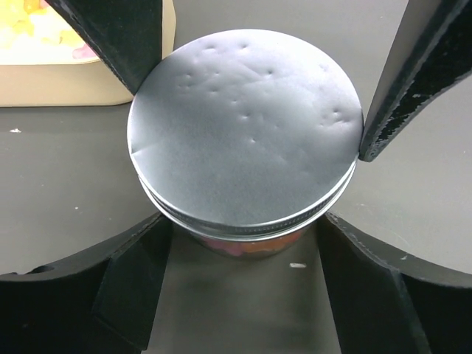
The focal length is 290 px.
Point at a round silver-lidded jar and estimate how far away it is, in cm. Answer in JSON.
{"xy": [246, 122], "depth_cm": 9.7}
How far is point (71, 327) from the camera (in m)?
0.07
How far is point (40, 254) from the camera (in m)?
0.15
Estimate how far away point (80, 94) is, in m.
0.16
